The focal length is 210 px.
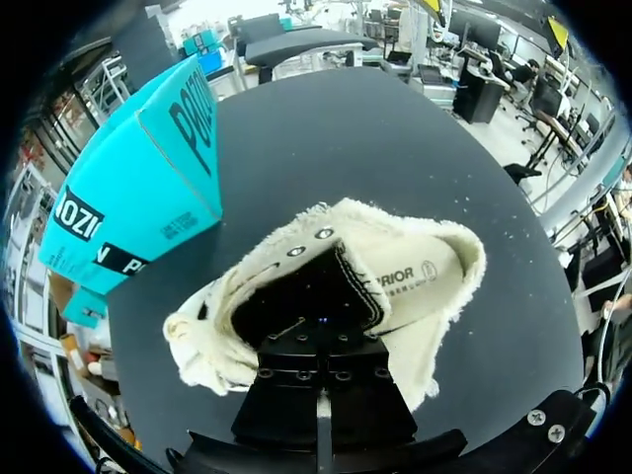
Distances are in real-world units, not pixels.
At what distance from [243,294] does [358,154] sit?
8.53 inches

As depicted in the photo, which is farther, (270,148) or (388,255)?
(270,148)

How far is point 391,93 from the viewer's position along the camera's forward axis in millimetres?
327

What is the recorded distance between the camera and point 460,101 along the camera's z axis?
1337mm

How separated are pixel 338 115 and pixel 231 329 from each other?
0.326 metres

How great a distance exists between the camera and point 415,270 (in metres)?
0.151

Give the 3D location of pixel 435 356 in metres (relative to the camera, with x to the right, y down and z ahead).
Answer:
(0.098, 0.099, 0.141)

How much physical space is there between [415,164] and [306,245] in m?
0.206

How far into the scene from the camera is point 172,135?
0.433 ft

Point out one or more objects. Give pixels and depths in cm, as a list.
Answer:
- shoe (425,277): 14.8 cm
- shoebox (149,189): 13.4 cm

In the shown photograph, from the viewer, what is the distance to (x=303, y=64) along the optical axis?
217.5 centimetres

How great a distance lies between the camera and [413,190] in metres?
0.213

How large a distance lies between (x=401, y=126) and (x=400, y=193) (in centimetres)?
14.0

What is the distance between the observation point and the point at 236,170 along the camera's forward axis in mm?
254

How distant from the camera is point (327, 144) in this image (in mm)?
257

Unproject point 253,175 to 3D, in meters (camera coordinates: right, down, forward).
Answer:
(-0.087, -0.085, 0.245)

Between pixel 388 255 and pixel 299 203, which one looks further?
pixel 299 203

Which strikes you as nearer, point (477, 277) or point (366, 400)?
point (366, 400)
